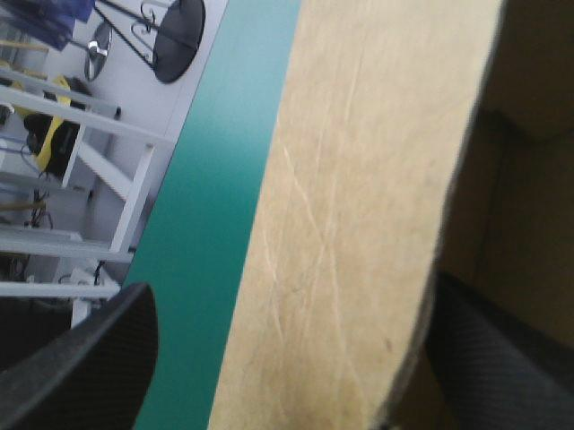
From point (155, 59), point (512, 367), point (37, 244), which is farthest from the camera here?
point (155, 59)

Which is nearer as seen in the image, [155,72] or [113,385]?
[113,385]

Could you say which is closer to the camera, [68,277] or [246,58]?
[246,58]

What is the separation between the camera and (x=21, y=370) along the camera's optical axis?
78mm

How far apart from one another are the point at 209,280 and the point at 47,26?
2.773 metres

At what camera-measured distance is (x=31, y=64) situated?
5227 millimetres

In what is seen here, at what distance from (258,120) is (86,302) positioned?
250.3 cm

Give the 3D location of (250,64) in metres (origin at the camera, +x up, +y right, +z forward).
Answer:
(0.147, -0.037, 0.505)

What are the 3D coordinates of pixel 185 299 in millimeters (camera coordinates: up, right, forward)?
(-117, -107, 486)

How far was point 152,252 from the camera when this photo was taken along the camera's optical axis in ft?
1.831

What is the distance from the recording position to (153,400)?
0.478m

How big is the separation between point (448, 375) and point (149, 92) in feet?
11.013

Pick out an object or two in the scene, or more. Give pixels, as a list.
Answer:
- back wall [359, 179]

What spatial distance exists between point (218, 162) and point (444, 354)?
0.421 metres

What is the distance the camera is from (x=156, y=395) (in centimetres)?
47.7

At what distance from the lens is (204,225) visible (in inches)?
19.51

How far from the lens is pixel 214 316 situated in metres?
0.444

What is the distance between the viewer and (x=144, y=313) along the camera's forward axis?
4.35 inches
